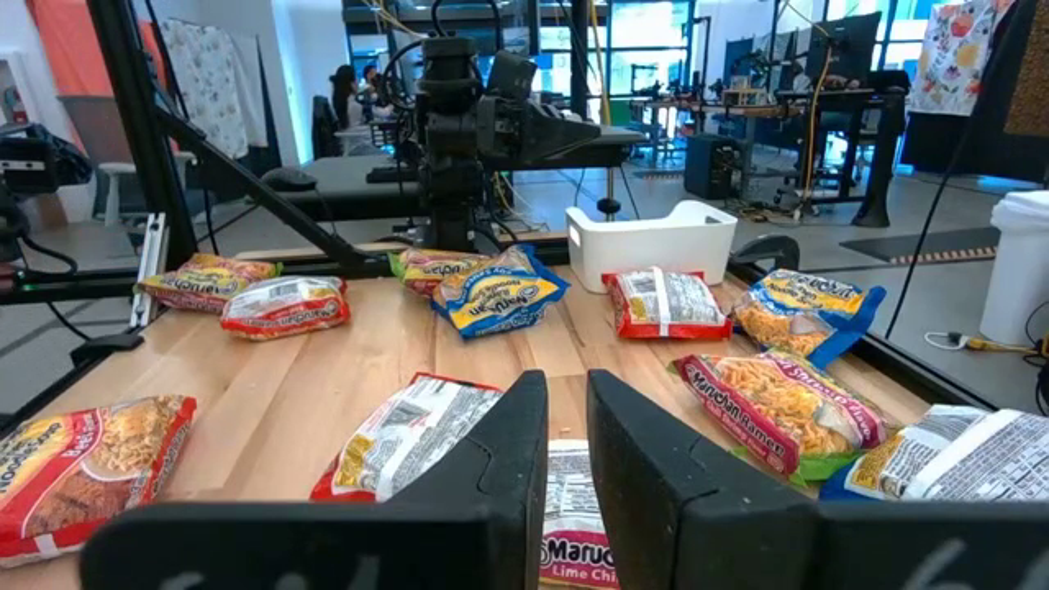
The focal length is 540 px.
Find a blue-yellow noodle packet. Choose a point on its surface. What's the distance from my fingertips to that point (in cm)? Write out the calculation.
Where the fingertips would meet: at (573, 389), depth ~ 10.9 cm
Blue-yellow noodle packet: at (494, 297), depth ~ 53.4 cm
Ahead = object depth - fingertip depth = 53.4 - 10.9 = 42.5 cm
Right of the fingertips ~ -3.8 cm
Down from the fingertips ~ -2.0 cm
Straight-line distance = sqrt(ahead**2 + right**2 + down**2) = sqrt(42.5**2 + (-3.8)**2 + (-2.0)**2) = 42.7 cm
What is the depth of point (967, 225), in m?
3.735
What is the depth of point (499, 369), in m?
0.487
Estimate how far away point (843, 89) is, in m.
3.579
